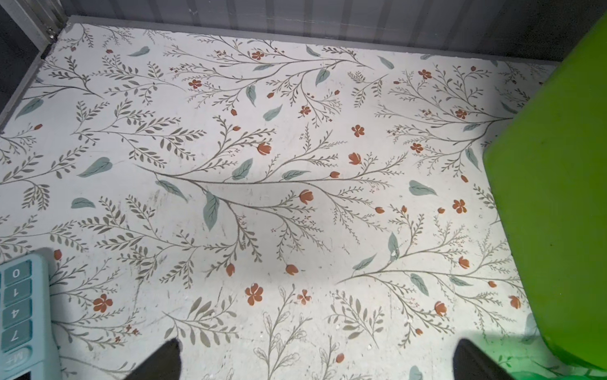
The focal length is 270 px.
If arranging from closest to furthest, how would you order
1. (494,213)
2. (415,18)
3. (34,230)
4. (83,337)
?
(83,337)
(34,230)
(494,213)
(415,18)

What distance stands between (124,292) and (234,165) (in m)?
0.15

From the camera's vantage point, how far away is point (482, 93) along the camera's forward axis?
1.246 feet

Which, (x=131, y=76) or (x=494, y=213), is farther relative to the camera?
(x=131, y=76)

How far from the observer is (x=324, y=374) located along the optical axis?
0.732 ft

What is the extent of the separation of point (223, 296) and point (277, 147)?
16.0cm

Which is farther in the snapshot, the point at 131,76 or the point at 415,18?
the point at 415,18

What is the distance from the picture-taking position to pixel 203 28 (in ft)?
1.41

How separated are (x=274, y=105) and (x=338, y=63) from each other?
0.12 meters

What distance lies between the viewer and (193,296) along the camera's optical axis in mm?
246

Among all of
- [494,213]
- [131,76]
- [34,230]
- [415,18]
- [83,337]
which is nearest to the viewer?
[83,337]

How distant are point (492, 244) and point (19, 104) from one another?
21.43 inches

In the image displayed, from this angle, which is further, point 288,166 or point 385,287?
point 288,166

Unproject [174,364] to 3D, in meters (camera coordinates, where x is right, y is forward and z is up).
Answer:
(-0.042, 0.092, -0.054)

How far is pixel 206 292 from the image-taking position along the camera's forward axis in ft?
0.81

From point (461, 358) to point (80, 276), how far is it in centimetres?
29.9

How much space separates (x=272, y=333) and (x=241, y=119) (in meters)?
0.22

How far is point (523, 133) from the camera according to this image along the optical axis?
0.27 meters

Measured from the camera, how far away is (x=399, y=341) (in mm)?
236

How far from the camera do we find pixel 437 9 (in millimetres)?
399

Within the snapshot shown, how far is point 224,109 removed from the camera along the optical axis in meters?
0.34

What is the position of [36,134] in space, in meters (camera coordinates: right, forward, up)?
(-0.289, 0.314, 0.056)

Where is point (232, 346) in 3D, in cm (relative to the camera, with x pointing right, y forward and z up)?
(-5.9, 23.0, -12.3)
